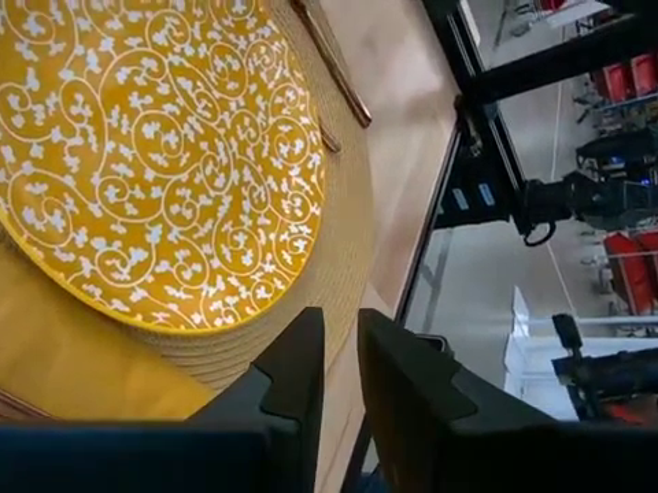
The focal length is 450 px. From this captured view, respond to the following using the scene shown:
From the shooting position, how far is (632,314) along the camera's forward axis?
412.5cm

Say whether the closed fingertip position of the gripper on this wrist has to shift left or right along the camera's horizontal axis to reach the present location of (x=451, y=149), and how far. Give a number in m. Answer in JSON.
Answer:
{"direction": "right", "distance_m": 0.159}

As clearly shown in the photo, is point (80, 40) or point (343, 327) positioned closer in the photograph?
point (80, 40)

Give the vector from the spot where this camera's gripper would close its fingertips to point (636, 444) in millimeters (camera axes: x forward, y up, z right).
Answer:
(-74, 5, 22)

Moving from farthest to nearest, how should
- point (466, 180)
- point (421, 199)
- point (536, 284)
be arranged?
point (536, 284)
point (466, 180)
point (421, 199)

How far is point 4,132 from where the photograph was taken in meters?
0.161

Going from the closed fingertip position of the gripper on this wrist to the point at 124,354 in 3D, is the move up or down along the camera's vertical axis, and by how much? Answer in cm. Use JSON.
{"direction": "down", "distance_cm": 2.9}

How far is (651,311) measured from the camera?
13.375 feet

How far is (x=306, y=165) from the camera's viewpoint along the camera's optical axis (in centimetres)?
30.2

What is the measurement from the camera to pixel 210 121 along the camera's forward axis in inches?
9.81

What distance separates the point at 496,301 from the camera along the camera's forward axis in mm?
3399

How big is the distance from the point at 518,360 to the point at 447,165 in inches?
133.35

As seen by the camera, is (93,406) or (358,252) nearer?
(93,406)

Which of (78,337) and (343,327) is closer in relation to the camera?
(78,337)

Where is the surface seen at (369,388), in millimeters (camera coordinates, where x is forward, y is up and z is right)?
(94, -30, 8)

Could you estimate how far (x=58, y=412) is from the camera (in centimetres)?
17.0

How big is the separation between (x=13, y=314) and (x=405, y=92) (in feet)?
1.477

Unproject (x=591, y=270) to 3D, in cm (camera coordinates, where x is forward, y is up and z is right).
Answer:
(433.8, -22.7, 246.2)

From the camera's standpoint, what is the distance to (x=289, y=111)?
0.977 ft

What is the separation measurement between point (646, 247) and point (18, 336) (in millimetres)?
4931

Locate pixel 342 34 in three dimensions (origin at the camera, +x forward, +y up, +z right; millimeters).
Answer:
(404, 192, 11)

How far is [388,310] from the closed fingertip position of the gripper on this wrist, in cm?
30.1

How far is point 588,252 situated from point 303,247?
4.765 metres

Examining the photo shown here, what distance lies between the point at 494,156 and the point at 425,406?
2.391 ft

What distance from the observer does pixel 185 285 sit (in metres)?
0.221

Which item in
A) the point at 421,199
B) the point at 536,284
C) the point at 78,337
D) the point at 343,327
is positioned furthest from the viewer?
the point at 536,284

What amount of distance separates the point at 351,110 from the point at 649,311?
15.361 feet
